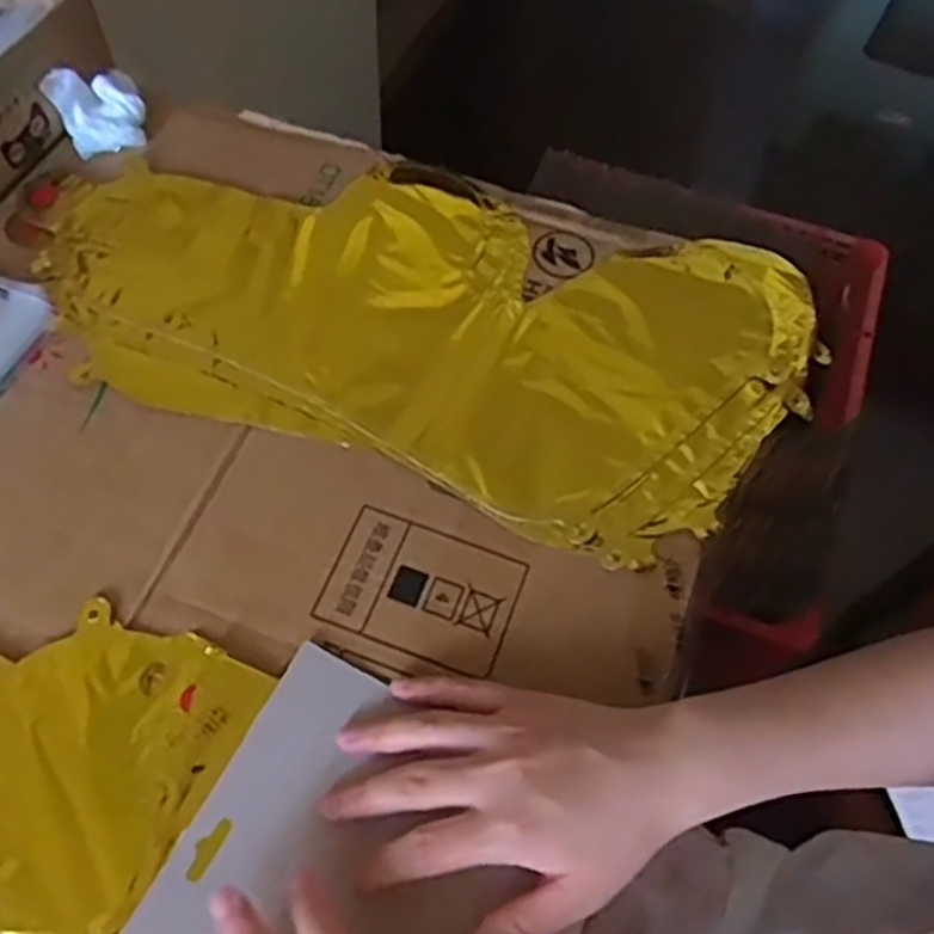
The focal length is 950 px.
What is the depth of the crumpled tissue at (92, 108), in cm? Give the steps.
Edges: (40, 92), (139, 92)
True size ≈ 6.2 cm
Size in the image = 139 − 40 = 99 px
Depth = focal length × true size / size in the image = 950 × 6.2 / 99 = 59.5 cm
